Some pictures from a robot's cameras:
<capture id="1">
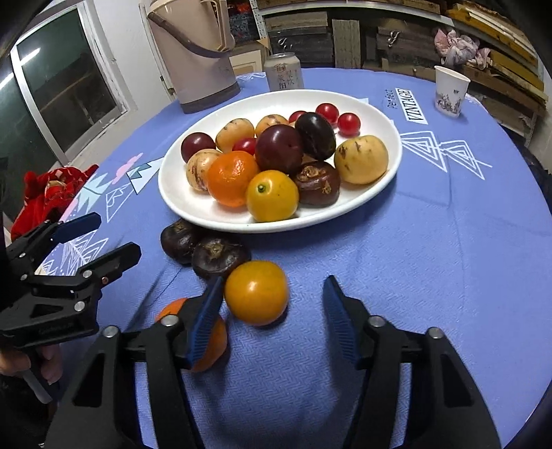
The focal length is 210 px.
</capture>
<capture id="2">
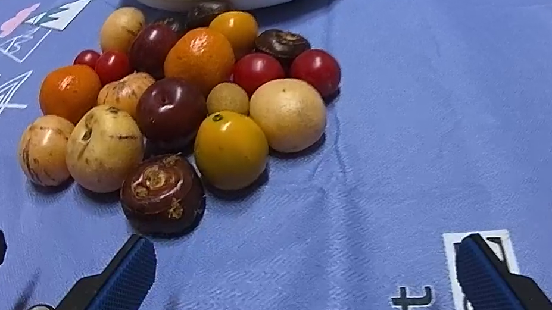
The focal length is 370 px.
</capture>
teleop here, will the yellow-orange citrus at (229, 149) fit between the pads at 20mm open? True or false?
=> false
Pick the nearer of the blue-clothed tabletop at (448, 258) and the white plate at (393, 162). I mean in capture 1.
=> the blue-clothed tabletop
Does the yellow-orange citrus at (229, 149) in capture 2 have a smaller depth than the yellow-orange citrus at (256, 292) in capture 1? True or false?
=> false
